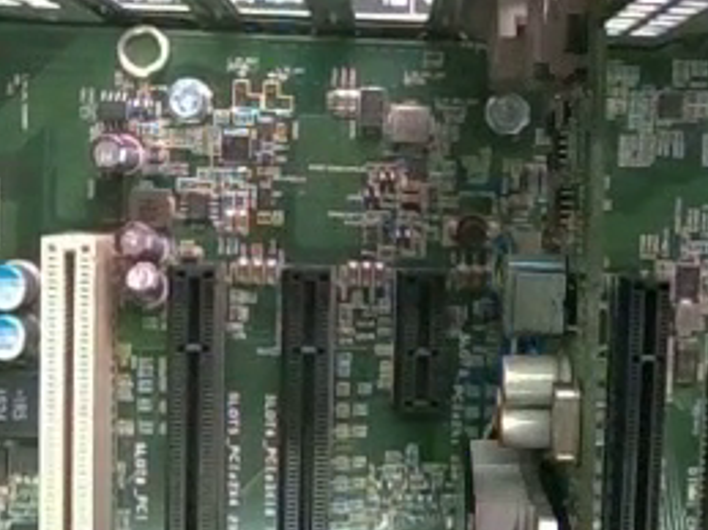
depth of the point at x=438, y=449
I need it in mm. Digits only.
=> 204
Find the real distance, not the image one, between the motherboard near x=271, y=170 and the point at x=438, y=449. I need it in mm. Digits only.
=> 61
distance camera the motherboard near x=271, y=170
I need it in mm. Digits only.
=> 201
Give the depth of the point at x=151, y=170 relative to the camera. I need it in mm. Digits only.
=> 202
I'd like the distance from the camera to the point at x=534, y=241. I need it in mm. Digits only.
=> 201
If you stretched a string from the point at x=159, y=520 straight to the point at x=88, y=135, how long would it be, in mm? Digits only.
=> 72
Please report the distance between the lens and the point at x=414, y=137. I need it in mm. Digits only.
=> 199
